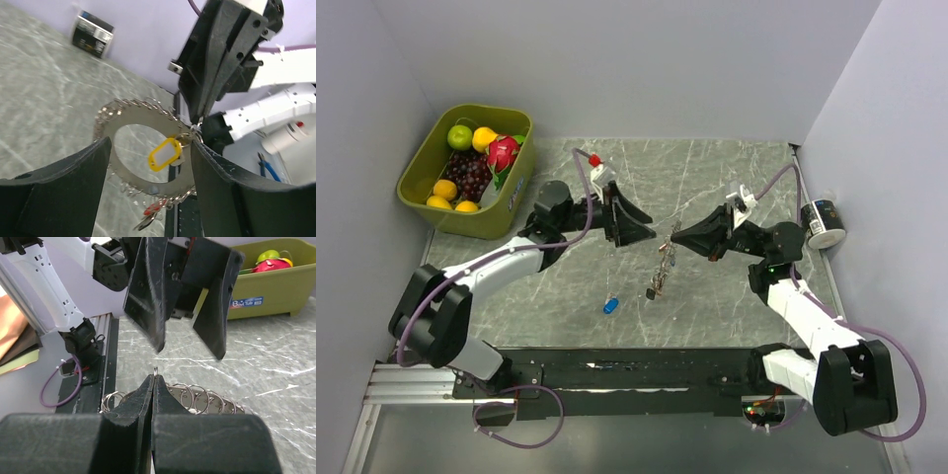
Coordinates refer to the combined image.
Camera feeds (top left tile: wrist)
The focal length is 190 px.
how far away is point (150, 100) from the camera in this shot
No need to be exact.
It's about 63 cm away.
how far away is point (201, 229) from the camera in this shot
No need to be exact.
It's about 43 cm away.
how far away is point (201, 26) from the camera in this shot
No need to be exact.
It's about 20 cm away.
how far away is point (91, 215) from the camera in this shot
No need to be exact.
It's about 11 cm away.
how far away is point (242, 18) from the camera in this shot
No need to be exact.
It's about 19 cm away.
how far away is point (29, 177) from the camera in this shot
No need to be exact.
It's about 7 cm away.
